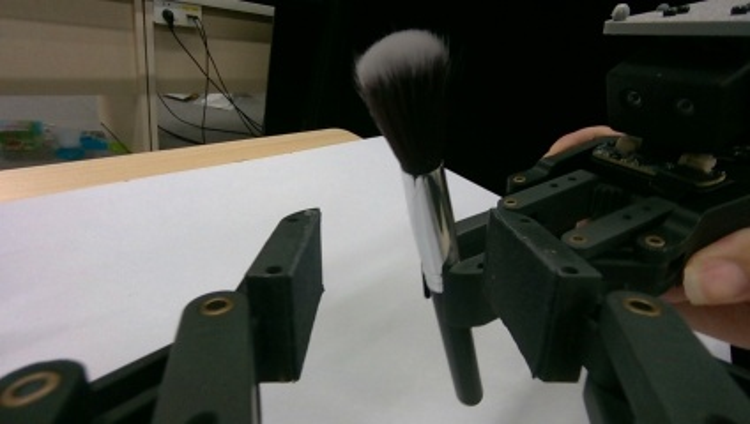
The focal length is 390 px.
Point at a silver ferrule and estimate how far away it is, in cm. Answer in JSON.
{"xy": [428, 196], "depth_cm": 10.6}
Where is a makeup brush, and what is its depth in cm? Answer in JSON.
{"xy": [402, 69], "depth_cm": 8.7}
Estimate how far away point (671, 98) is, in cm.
14.0
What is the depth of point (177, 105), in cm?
205.5
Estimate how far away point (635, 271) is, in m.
0.120
